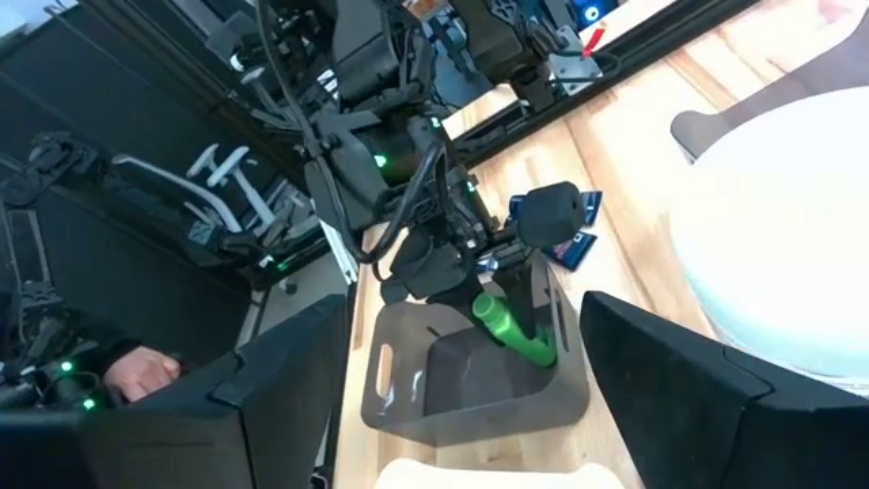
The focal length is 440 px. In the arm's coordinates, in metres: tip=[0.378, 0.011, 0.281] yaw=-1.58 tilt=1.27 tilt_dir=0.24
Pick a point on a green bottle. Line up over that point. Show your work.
Green bottle: at (535, 348)
Where the gripper would land: below the picture
Gap right in the picture ≈ -0.086 m
Gap up in the picture ≈ 0.153 m
Picture right, in the arm's axes = (cos(yaw), sin(yaw)) = (cos(-1.58), sin(-1.58)) = (-0.009, -1.000)
Picture up, in the arm's axes = (-sin(yaw), cos(yaw)) = (1.000, -0.009)
Move = gap right · picture right + gap up · picture up = -0.086 · (-0.009, -1.000) + 0.153 · (1.000, -0.009) = (0.154, 0.085) m
Target = tip + move = (0.378, 0.011) + (0.154, 0.085) = (0.532, 0.096) m
Distance to move = √(0.154² + 0.085²) = 0.176 m
Already lined up (within 0.02 m)? 0.176 ≥ 0.02, so no
